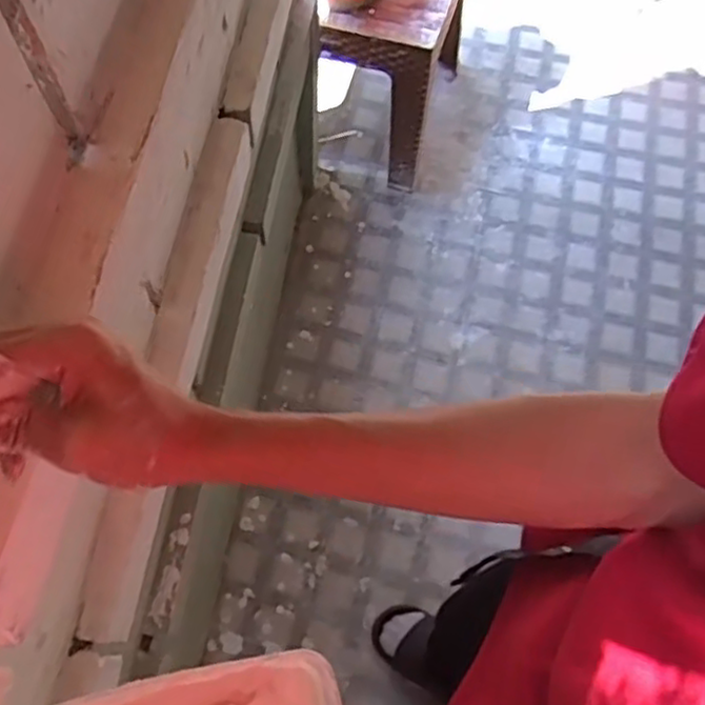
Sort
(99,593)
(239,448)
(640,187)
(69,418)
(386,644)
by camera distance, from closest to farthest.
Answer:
(69,418) → (239,448) → (99,593) → (386,644) → (640,187)

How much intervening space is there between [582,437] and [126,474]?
23.9 cm

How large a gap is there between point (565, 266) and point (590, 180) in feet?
0.839

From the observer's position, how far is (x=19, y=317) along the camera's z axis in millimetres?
424

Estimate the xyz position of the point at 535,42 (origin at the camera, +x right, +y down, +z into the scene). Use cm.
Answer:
(50.0, -85.8, 196.3)

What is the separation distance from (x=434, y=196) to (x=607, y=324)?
513 mm

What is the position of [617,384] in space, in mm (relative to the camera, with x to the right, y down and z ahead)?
(585, 68, 1650)

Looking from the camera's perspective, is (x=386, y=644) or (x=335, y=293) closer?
(x=386, y=644)

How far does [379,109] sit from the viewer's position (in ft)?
5.900

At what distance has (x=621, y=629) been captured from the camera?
0.394 meters

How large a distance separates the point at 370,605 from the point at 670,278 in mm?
1033

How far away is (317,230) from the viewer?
1751mm

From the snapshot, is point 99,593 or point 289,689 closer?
point 289,689

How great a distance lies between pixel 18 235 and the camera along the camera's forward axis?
16.56 inches

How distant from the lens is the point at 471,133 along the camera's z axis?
1.881 m

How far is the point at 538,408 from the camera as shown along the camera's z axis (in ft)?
1.331

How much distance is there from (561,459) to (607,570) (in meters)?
0.090

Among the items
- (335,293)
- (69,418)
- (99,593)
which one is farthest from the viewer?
(335,293)

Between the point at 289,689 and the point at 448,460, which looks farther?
the point at 289,689

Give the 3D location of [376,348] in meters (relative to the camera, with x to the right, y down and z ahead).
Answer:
(0.051, -0.011, 1.643)

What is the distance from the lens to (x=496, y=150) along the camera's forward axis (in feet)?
6.123

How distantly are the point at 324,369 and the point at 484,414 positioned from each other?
47.58 inches

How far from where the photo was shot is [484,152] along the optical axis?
1.872 meters
